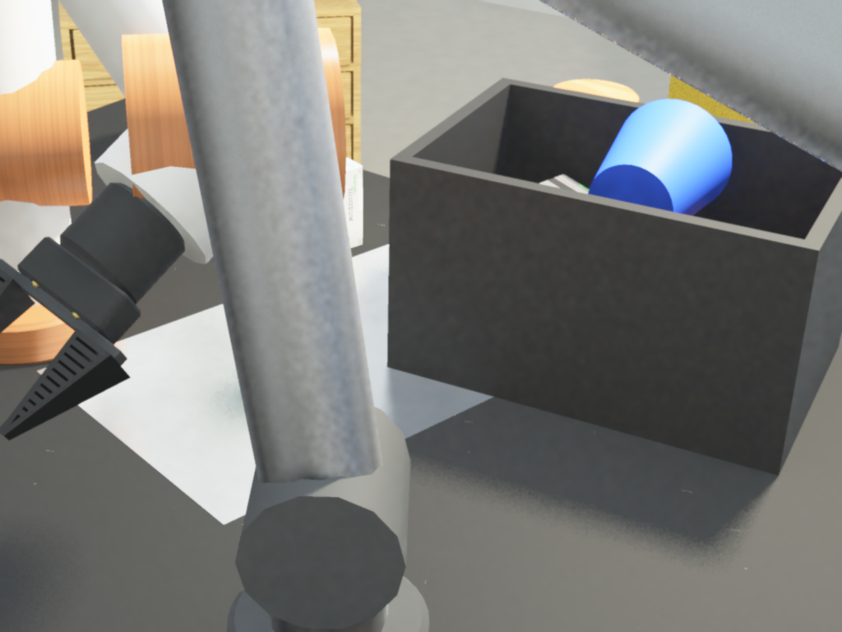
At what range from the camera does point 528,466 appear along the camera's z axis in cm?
94.6

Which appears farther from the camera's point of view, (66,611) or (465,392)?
(465,392)

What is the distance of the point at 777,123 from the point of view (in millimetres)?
470

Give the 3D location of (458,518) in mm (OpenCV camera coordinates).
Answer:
(24, 130, 893)

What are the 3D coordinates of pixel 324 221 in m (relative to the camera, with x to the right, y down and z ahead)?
(-0.043, -0.042, 0.623)

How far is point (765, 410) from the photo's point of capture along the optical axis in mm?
925

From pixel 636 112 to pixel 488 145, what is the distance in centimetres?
12.7

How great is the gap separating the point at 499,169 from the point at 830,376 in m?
0.31

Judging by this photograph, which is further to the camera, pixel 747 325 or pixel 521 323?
pixel 521 323

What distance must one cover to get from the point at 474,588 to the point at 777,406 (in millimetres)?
246

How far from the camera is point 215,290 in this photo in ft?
3.81

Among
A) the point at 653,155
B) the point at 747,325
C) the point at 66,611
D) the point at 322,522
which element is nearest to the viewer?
the point at 322,522

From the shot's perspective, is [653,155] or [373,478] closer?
[373,478]

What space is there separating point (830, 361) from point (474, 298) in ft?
0.97

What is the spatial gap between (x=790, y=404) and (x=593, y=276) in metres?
0.15

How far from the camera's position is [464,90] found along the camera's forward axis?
14.027 ft

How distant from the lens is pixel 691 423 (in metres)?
0.96

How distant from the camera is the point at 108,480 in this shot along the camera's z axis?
920 millimetres

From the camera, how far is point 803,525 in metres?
0.90

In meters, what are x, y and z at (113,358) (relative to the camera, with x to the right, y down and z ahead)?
(-0.163, 0.022, 0.734)

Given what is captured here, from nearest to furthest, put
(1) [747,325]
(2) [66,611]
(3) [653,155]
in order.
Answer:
(2) [66,611] → (1) [747,325] → (3) [653,155]

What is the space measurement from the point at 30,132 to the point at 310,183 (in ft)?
1.44

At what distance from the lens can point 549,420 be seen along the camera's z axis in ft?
3.27
